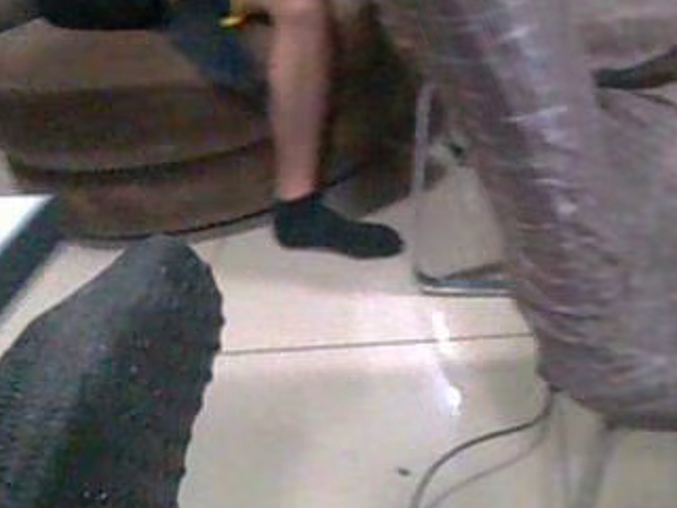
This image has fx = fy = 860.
the point at column 121, row 277 camera depth (centimeters) = 9.1
depth separation the point at column 545, row 424 to the point at column 281, row 188 (centimeters) = 31.3
lens-to-point at column 45, row 397 distance (centimeters) = 7.1
distance camera to the point at column 532, row 230 (centimeters) = 50.4
